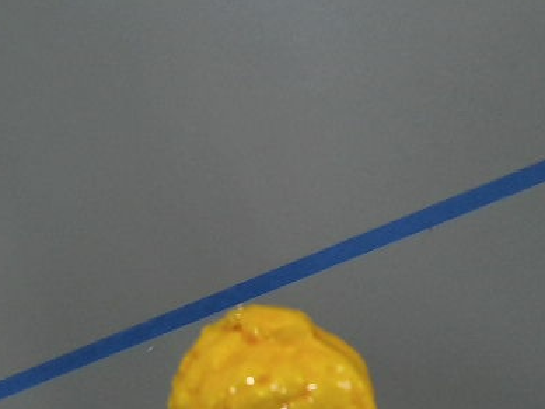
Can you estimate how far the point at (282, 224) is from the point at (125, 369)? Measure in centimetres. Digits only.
11.5
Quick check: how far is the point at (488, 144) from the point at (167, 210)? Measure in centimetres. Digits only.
16.6
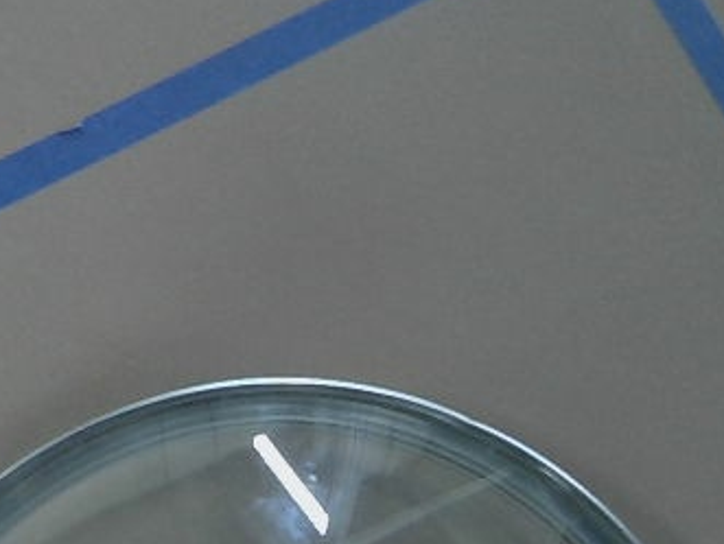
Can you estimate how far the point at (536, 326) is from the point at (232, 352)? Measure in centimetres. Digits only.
6.6
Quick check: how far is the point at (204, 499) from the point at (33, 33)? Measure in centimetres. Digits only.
10.9
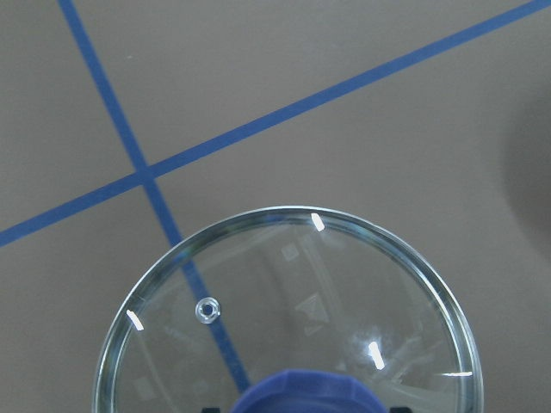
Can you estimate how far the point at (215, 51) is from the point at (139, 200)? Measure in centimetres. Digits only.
12.9
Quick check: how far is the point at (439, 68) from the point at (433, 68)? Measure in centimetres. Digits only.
0.5
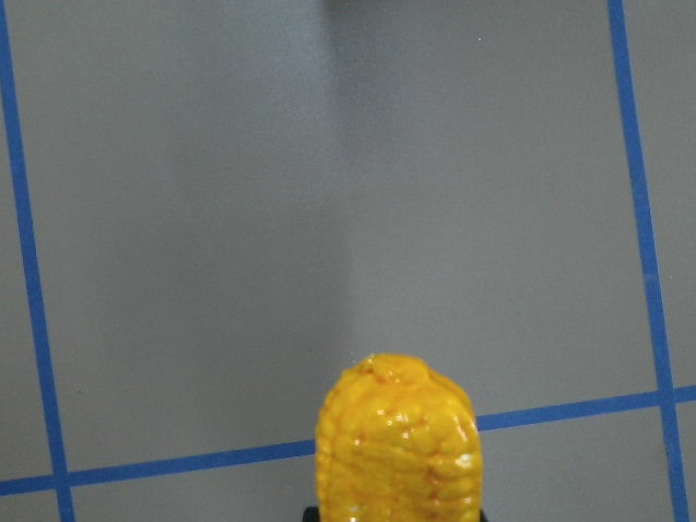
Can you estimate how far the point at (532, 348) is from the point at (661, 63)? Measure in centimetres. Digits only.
20.5
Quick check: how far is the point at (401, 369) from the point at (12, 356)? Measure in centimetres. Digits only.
30.3
